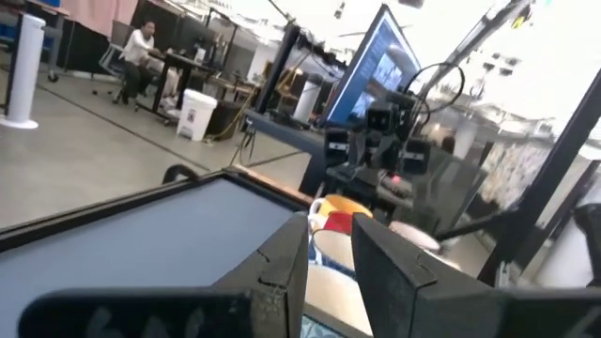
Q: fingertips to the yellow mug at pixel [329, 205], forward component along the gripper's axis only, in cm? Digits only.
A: 34.9
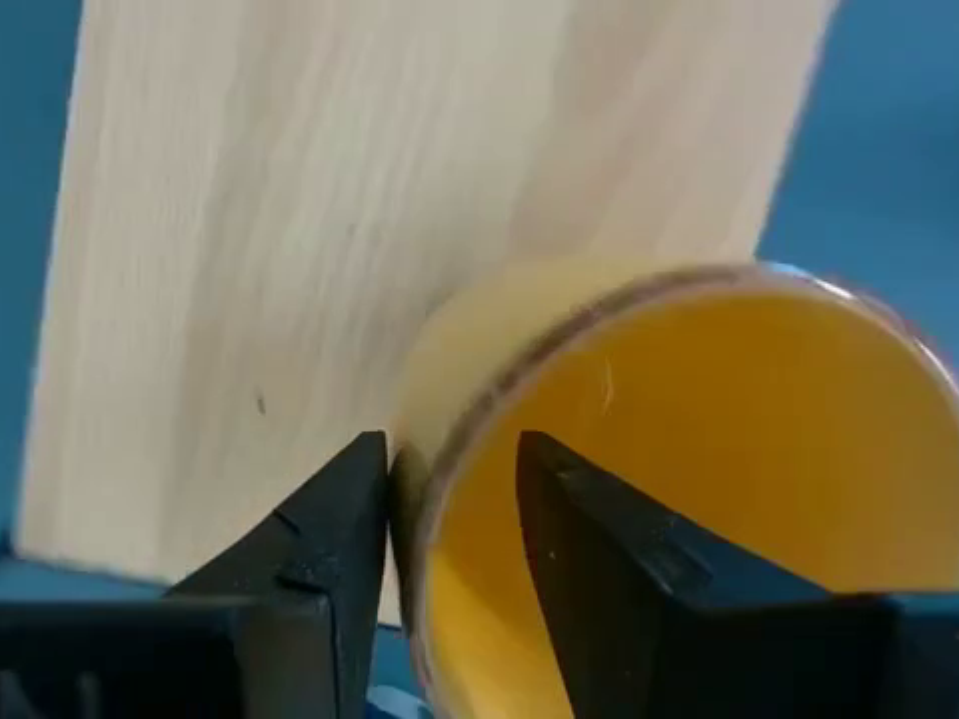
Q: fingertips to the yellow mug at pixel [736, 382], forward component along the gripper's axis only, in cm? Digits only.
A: 2.4
